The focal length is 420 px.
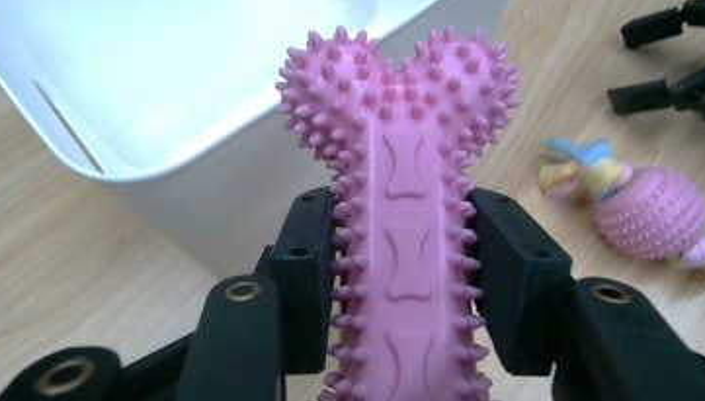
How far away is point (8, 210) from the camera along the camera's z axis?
301 mm

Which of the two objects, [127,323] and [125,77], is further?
[125,77]

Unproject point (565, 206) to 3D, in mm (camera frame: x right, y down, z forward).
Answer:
(151, 4, 297)

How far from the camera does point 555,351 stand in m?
0.073

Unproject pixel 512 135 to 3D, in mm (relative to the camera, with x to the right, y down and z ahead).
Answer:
(123, -50, 323)

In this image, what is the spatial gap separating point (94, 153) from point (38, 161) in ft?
0.428

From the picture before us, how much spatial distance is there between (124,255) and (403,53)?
226mm

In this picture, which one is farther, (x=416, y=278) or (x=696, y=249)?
(x=696, y=249)

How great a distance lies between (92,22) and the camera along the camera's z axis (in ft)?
0.845

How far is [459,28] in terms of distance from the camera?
0.698ft

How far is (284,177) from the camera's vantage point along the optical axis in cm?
19.8

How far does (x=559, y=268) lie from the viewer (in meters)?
0.068

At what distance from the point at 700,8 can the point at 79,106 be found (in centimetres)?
44.5

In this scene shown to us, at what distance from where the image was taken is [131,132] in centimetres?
30.9

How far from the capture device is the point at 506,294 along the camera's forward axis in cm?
7.5

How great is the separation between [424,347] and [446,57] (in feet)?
0.181

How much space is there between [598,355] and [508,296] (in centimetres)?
1.9

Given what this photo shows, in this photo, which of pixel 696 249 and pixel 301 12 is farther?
pixel 301 12

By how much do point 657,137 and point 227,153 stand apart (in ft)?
1.073

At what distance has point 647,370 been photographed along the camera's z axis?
0.051 meters

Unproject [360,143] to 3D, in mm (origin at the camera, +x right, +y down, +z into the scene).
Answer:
(2, -11, 80)

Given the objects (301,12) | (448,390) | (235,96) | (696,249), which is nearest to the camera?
(448,390)

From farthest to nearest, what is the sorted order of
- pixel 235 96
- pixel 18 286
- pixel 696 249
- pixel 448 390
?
pixel 235 96 → pixel 18 286 → pixel 696 249 → pixel 448 390
